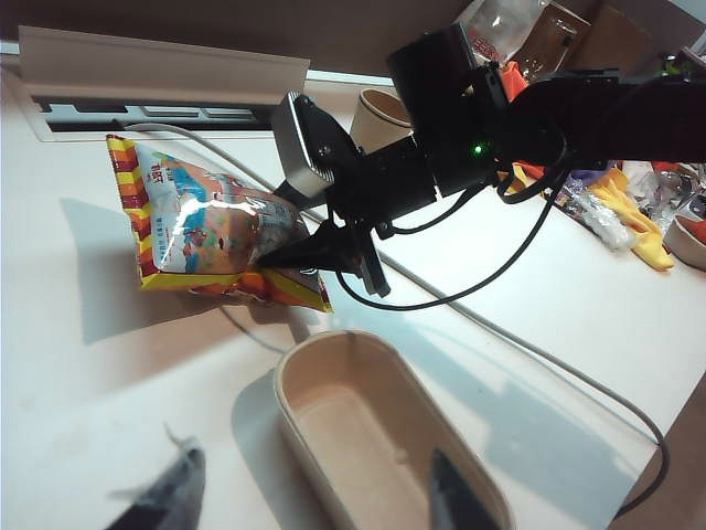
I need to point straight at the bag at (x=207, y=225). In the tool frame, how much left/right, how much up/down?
left: 95 mm; down: 57 mm

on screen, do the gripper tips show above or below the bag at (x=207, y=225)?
below

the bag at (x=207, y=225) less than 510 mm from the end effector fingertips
yep

